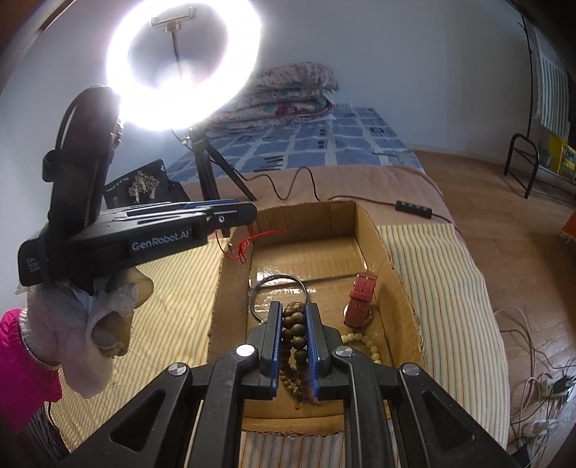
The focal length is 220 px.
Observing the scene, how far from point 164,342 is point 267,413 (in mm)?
167

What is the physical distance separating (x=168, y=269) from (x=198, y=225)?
28.6cm

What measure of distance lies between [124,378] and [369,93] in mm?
1725

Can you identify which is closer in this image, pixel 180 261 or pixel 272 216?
pixel 272 216

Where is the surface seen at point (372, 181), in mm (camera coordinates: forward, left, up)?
(439, -179, 148)

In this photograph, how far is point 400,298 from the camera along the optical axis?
185 mm

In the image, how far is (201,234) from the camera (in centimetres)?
11.6

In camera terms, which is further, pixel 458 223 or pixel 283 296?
pixel 458 223

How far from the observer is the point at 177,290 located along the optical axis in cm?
30.8

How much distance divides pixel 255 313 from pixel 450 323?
0.778 ft

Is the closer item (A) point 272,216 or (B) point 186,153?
(A) point 272,216

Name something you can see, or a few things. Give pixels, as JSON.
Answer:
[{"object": "wooden bead bracelet", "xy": [293, 329]}, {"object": "lit ring light", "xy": [183, 64]}, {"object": "thin bangle", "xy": [277, 284]}]

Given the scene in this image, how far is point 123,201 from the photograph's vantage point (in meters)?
0.43

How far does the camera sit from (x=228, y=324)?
0.21 metres

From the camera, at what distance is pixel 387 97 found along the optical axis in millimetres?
1129

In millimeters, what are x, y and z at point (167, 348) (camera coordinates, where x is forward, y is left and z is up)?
(238, 160, -129)

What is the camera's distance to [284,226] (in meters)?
0.32

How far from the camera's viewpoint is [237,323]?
0.748ft
